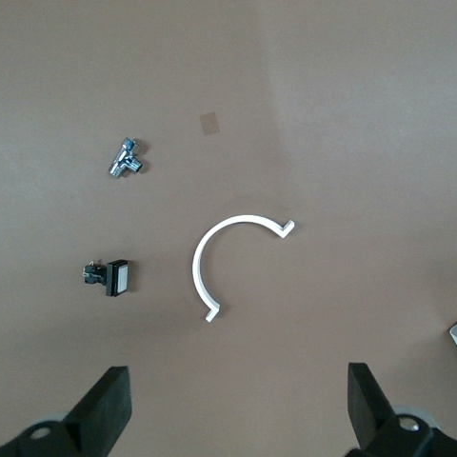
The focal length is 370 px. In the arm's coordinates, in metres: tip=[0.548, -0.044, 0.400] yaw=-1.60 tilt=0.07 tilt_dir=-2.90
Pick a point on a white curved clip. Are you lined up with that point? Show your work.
White curved clip: at (253, 219)
Spot straight below the gripper: (252, 233)
Error right in the picture ≈ 0.003 m
Error up in the picture ≈ 0.023 m
Picture right, in the arm's axes = (cos(yaw), sin(yaw)) = (cos(-1.60), sin(-1.60)) = (-0.029, -1.000)
Picture up, in the arm's axes = (-sin(yaw), cos(yaw)) = (1.000, -0.029)
Move = error right · picture right + error up · picture up = 0.003 · (-0.029, -1.000) + 0.023 · (1.000, -0.029) = (0.023, -0.004) m
Goal = tip + move = (0.548, -0.044) + (0.023, -0.004) = (0.571, -0.048) m
Length of the move = √(0.023² + (-0.004)²) = 0.023 m
Lined up (within 0.02 m)? 0.023 ≥ 0.02, so no
